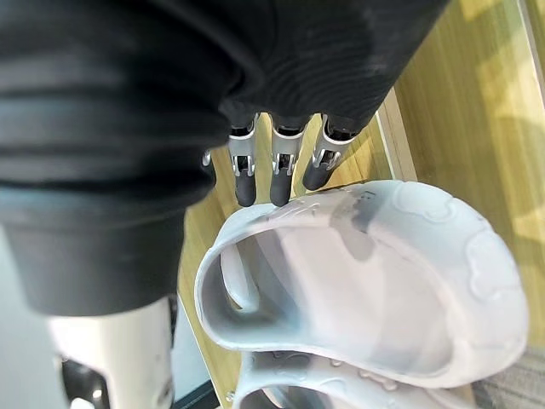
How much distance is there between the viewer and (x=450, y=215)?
107 millimetres

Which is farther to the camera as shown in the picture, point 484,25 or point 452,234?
point 484,25

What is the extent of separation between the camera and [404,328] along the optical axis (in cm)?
11.9

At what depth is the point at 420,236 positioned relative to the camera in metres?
0.101

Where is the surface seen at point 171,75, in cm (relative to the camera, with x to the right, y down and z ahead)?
(-1.5, -2.2, 4.1)

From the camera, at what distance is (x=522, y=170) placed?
190 mm

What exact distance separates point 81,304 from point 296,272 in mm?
126

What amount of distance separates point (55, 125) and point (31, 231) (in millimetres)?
17

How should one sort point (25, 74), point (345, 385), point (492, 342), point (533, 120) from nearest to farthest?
point (25, 74)
point (492, 342)
point (345, 385)
point (533, 120)

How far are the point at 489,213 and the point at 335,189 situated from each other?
164 millimetres

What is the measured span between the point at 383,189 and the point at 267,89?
83 mm

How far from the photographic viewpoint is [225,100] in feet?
0.207

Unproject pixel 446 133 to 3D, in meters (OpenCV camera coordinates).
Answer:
(0.152, -0.068, 0.216)

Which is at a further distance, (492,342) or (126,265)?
(492,342)

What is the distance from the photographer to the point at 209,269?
0.161 meters

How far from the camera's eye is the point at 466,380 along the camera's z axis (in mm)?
96

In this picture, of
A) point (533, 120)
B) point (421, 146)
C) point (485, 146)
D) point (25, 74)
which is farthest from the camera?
point (421, 146)

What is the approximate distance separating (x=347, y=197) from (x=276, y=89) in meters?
0.077

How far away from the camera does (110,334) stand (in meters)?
0.050

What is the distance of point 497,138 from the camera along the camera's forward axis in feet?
0.635

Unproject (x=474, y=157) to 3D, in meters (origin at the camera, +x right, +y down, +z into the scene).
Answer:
(0.169, -0.046, 0.208)

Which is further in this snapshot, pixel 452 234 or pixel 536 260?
pixel 536 260

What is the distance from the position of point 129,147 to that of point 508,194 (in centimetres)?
26.4
